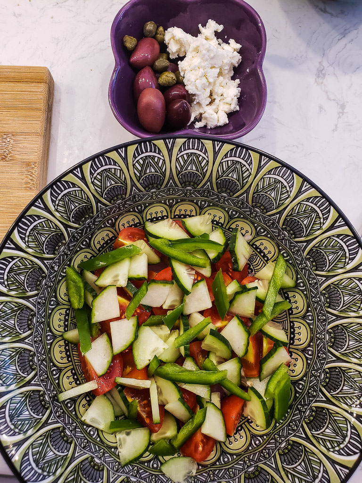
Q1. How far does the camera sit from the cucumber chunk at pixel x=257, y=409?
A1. Somewhere near 0.275 m.

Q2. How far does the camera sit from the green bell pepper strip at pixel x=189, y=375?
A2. Somewhere near 0.266 m.

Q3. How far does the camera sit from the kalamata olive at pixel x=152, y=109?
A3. Somewhere near 0.309 m.

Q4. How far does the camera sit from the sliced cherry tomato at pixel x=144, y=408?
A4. Somewhere near 0.281 m.

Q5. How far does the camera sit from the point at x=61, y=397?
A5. Somewhere near 0.271 m.

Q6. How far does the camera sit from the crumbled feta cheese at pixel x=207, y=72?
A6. Somewhere near 0.321 m.

